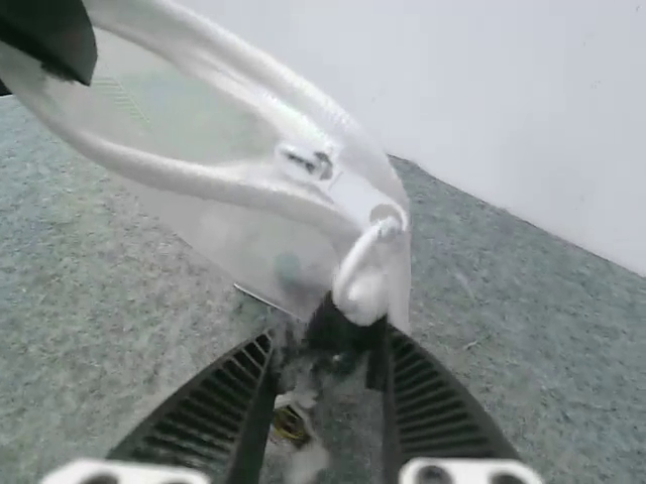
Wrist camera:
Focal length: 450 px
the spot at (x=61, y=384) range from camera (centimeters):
23.7
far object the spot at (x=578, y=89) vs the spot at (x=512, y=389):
spot at (x=578, y=89)
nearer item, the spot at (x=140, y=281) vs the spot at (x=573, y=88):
spot at (x=140, y=281)
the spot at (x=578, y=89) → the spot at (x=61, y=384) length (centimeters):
39.2
